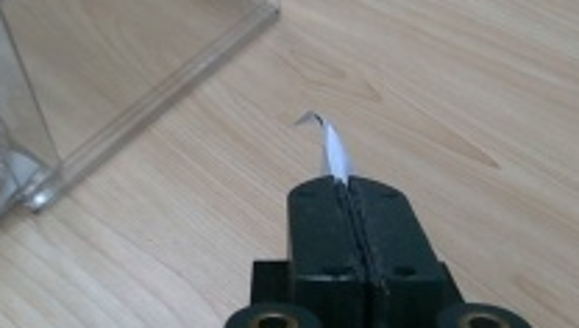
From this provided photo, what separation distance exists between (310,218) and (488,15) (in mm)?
324

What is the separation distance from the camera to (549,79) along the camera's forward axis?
350 millimetres

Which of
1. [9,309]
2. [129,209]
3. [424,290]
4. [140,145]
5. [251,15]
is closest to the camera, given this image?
[424,290]

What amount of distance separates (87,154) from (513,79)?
0.24 meters

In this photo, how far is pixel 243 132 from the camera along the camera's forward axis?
314mm

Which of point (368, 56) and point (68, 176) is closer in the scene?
point (68, 176)

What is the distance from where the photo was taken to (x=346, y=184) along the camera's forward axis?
12.7 cm

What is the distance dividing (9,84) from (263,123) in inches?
5.10

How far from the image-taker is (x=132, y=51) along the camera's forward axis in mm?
281

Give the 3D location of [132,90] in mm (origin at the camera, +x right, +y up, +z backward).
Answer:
(-78, 36, -302)

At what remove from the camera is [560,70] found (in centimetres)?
35.5

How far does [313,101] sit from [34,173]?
0.477ft

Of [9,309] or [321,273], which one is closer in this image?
[321,273]

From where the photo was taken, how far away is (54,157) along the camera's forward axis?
0.28 metres

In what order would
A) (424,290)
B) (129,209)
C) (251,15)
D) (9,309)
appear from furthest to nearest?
(251,15) > (129,209) > (9,309) > (424,290)

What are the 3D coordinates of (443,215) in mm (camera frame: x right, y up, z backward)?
(74, -25, -289)

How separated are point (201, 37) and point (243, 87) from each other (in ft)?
0.11

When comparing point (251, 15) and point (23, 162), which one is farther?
point (251, 15)

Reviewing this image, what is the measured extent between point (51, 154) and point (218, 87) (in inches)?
3.91

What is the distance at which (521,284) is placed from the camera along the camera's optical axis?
26.8 centimetres

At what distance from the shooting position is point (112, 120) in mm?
307

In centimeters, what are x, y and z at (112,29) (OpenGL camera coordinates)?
(-7.5, 5.7, -25.9)

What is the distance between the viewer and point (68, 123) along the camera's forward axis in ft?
0.90
